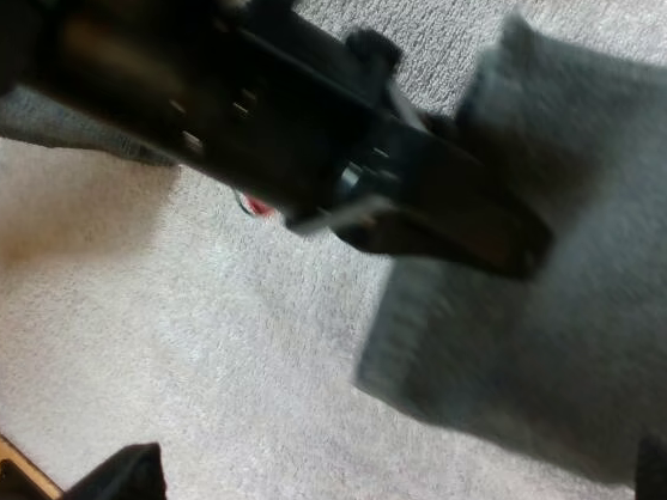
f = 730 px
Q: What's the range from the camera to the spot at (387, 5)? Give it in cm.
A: approximately 37.0 centimeters
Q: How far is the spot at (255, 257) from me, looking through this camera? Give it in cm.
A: approximately 39.7 centimeters
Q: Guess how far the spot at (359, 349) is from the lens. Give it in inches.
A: approximately 13.9 inches
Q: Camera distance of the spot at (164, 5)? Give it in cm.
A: approximately 19.8 centimeters
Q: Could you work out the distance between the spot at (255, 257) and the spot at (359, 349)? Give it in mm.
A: approximately 83 millimeters
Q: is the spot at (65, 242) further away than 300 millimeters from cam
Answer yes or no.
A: yes
